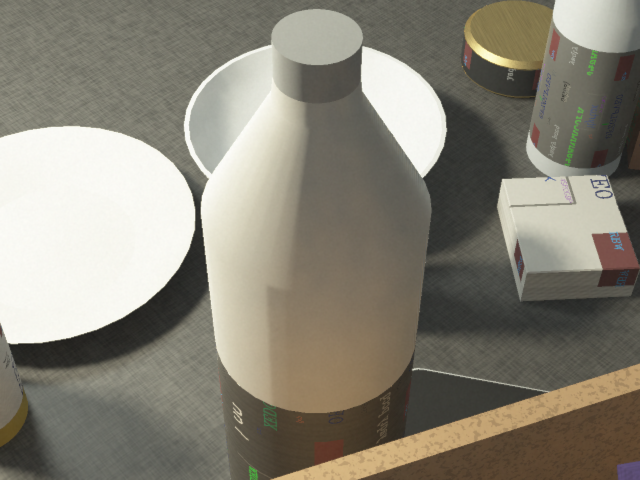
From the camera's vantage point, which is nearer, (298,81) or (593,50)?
(298,81)

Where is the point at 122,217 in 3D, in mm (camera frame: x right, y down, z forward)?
(-133, -15, 713)

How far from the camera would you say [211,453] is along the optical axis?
23.48 inches

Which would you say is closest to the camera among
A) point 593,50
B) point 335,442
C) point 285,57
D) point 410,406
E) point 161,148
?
point 285,57

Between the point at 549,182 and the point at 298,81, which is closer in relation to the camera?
the point at 298,81

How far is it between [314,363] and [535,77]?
1.463ft

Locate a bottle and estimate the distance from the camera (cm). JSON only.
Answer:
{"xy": [314, 262], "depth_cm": 37.1}

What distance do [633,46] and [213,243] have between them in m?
0.38

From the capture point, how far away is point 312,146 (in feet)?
1.17

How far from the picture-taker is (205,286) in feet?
2.23

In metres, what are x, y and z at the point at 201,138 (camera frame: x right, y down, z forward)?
(-0.081, -0.069, 0.721)

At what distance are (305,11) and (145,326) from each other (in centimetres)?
34.4

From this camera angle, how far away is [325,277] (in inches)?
14.69

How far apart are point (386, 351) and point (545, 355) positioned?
9.94 inches

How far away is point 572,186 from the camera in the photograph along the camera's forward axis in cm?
70.1

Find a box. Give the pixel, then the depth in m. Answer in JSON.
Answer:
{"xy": [566, 238], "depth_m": 0.670}

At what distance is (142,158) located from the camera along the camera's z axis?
2.391 ft

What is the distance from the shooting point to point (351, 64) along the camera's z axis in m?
0.34

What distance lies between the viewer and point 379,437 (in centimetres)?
46.5
